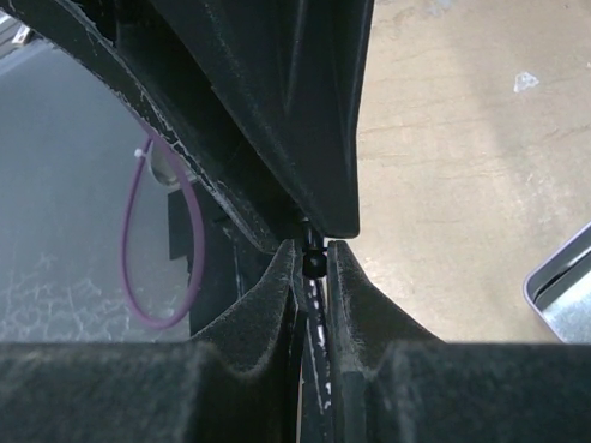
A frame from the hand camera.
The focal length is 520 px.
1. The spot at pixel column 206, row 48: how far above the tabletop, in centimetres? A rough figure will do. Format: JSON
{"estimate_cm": 26}
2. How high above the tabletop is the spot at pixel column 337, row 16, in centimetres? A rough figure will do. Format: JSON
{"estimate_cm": 23}
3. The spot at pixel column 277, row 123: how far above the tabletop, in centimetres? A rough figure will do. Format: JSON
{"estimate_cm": 24}
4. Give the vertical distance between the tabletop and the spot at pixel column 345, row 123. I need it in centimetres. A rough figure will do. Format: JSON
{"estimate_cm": 22}
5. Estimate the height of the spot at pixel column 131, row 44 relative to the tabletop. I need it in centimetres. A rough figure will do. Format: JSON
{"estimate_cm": 26}
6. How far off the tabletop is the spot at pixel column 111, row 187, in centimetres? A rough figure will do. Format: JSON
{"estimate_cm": 0}
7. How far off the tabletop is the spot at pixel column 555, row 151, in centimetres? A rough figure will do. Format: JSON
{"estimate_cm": 0}
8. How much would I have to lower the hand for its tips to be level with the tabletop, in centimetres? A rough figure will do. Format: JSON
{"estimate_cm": 20}
